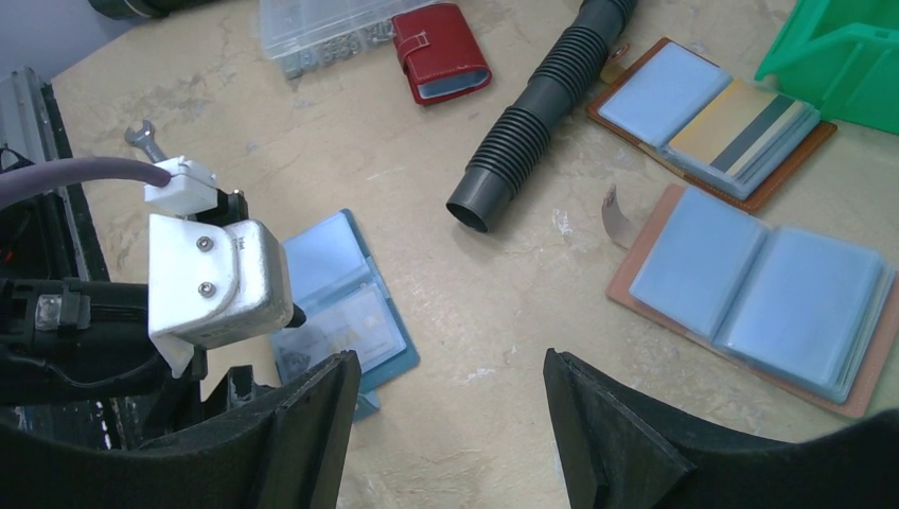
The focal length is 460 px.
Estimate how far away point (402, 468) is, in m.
0.311
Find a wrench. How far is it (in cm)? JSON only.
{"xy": [139, 138], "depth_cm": 51.6}
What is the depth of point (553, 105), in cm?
36.9
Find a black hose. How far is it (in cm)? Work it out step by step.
Location: (513, 145)
Opposite edges: (522, 93), (561, 119)
Span in pixels = √((561 − 522)² + (119 − 93)²) = 47 px
True span ≈ 3.8 cm
Depth = focal length × true span / span in pixels = 460 × 3.8 / 47 = 37.2 cm
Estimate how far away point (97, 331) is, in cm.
20.4
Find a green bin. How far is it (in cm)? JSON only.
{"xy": [831, 58], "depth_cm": 30.9}
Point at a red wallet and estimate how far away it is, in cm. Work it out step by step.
Location: (438, 52)
Opposite edges: (401, 67), (473, 38)
Span in pixels = √((473 − 401)² + (67 − 38)²) = 78 px
True span ≈ 7.4 cm
Depth = focal length × true span / span in pixels = 460 × 7.4 / 78 = 43.6 cm
